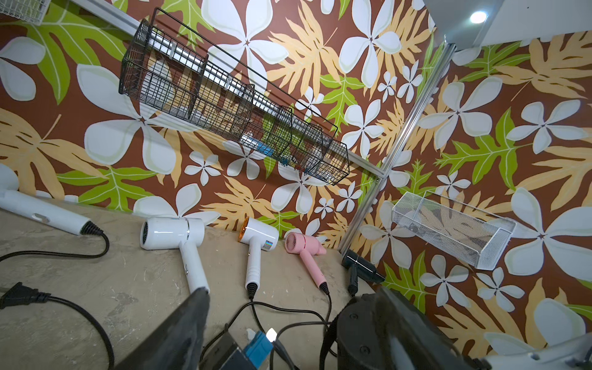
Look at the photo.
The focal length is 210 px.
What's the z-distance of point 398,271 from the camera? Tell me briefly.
The camera is 79.5 cm from point 398,271.
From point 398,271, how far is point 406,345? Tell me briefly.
Looks like 85.5 cm.
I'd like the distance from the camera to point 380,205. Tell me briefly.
That's 93.4 cm.
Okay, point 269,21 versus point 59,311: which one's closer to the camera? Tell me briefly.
Point 59,311, it seems.
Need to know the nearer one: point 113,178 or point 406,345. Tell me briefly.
Point 406,345, I think.
